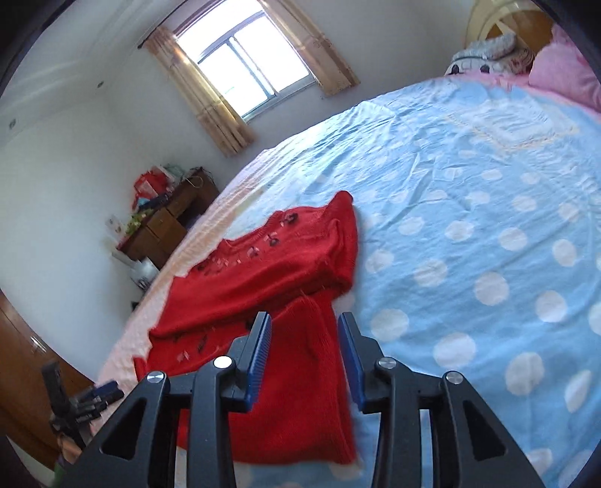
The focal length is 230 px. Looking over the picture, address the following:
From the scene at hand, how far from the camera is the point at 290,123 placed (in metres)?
1.99

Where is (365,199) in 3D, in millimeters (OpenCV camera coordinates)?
(92, -87, 324)

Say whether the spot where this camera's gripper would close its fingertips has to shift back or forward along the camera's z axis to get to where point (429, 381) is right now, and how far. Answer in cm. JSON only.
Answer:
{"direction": "back", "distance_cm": 6.2}

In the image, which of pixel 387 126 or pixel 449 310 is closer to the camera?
pixel 449 310

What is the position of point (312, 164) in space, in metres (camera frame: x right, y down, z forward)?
(0.027, -0.254, 0.590)

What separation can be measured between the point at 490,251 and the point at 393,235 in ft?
0.35

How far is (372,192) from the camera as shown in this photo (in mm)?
326

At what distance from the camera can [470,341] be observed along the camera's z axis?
120 millimetres

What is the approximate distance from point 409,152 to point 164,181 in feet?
8.55

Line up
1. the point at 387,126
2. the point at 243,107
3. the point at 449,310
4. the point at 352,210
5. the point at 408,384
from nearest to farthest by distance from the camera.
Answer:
the point at 408,384 → the point at 449,310 → the point at 352,210 → the point at 387,126 → the point at 243,107

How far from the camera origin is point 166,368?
10.59 inches

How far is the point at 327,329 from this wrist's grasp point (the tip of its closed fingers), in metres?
0.07

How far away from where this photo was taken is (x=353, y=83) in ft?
5.18

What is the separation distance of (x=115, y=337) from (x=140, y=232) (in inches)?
37.99

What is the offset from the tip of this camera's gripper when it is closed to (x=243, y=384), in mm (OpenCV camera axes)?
(-21, 7, -60)

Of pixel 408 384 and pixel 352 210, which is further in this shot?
pixel 352 210

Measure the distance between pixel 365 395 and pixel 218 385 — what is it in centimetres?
4.9

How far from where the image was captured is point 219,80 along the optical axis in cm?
173.6

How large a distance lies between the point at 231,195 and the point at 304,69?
5.698ft

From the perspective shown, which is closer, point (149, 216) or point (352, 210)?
point (352, 210)

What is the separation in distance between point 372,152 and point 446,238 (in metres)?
0.32

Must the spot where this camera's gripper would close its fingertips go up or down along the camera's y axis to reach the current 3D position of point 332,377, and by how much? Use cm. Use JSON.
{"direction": "down", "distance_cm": 4.9}

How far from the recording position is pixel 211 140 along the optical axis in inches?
84.45

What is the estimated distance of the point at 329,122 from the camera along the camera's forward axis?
41.37 inches

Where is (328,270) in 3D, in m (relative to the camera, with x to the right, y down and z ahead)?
(0.023, 0.011, 0.211)

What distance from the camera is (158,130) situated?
2.03 meters

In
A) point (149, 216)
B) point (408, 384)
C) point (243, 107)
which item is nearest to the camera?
point (408, 384)
